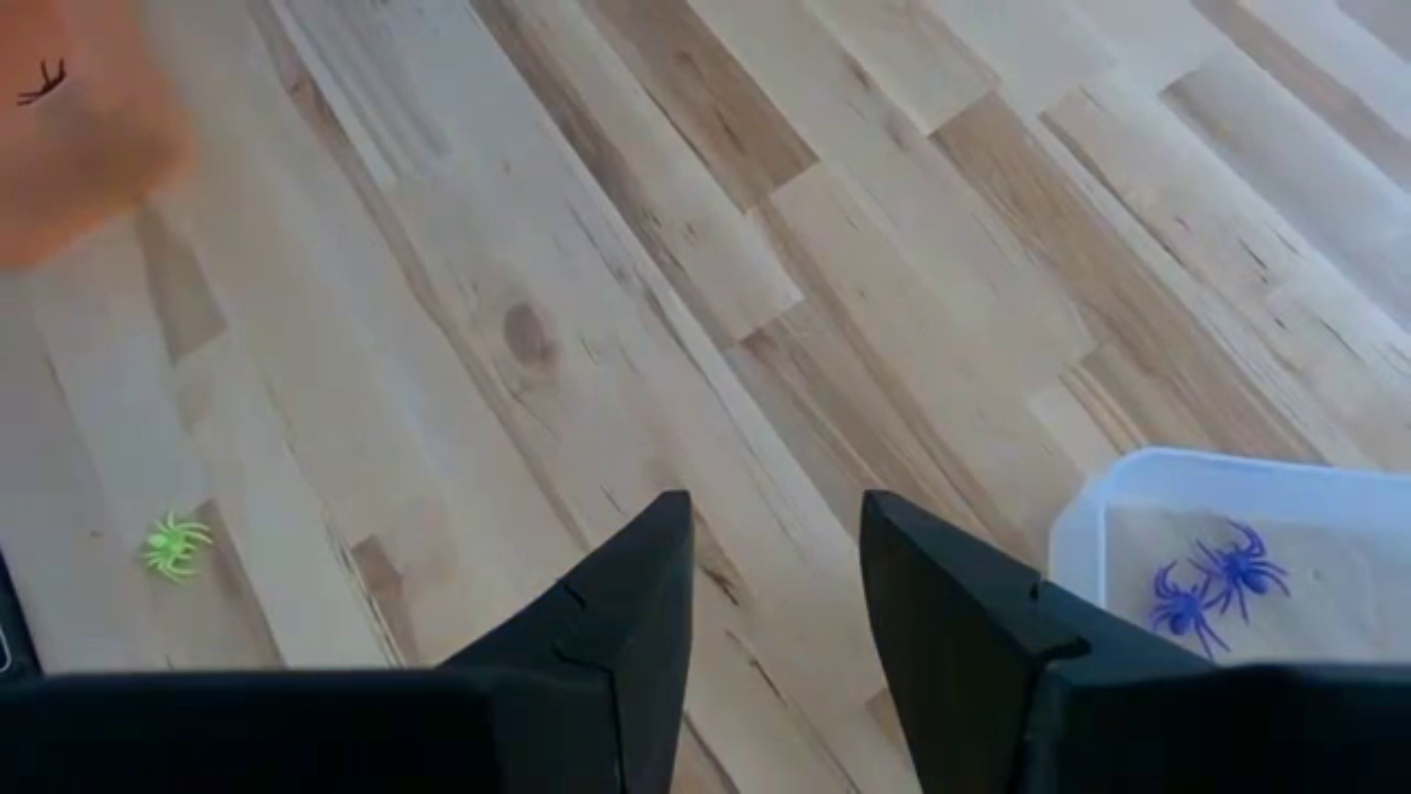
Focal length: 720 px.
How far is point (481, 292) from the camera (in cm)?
32.5
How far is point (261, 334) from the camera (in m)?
0.33
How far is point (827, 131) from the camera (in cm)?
32.6
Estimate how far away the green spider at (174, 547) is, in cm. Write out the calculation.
Physical size ≈ 2.4 cm
Opposite edges: (161, 572), (188, 522)
Size in the image = √((188 − 161)² + (572 − 522)²) = 57 px
Distance from the camera = focal length × physical size / size in the image = 720 × 2.4 / 57 = 30.3 cm
